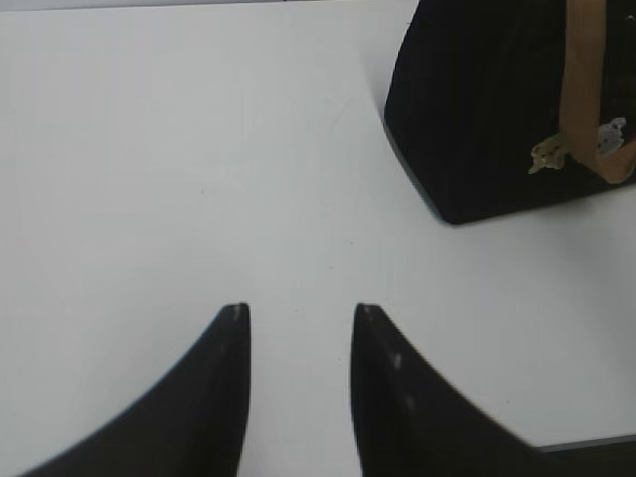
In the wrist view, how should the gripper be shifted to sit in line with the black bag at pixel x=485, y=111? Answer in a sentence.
The offset is 13.1 centimetres right and 0.2 centimetres up.
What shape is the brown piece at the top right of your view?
A long strip
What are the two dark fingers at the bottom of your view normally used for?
They are used for gripping and holding objects.
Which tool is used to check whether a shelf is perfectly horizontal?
A spirit level
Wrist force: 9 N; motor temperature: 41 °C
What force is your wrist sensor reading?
9 N
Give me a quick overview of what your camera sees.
I see a mostly empty white surface with a large black item in the top right corner. A brown strip and a couple of small pale pieces, one yellowish and one greyish, are on or beside it. My two dark gripper fingers reach in from the bottom of the view.
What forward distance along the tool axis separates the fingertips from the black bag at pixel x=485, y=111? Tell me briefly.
Still 27.4 centimetres.
